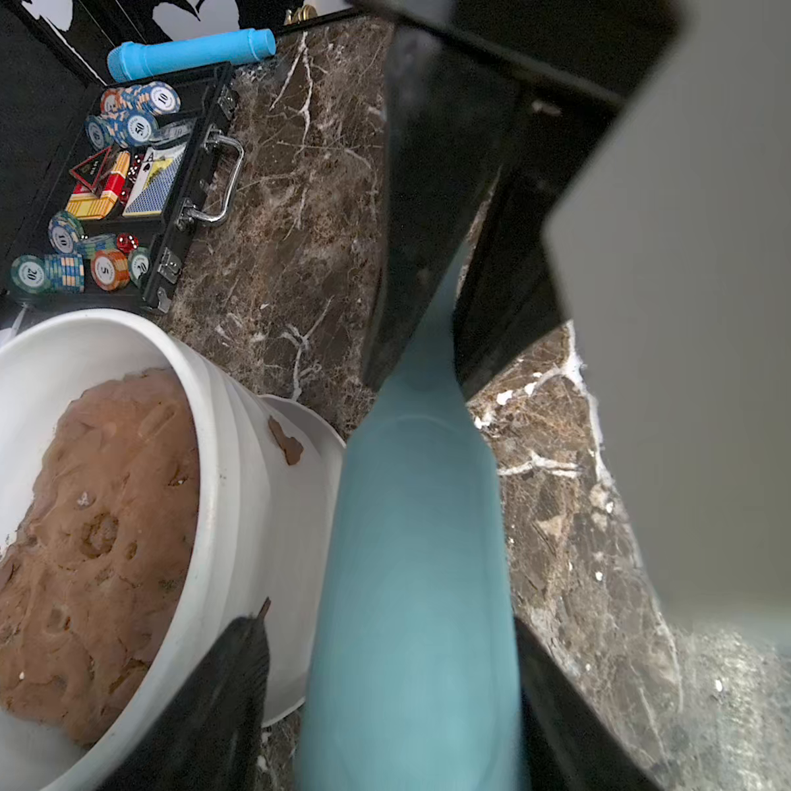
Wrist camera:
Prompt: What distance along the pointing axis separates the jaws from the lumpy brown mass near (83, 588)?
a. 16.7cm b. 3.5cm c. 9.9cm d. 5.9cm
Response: c

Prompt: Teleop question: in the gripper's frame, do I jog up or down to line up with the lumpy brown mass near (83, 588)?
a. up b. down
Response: b

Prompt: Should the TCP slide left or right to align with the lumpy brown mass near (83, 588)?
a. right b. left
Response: b

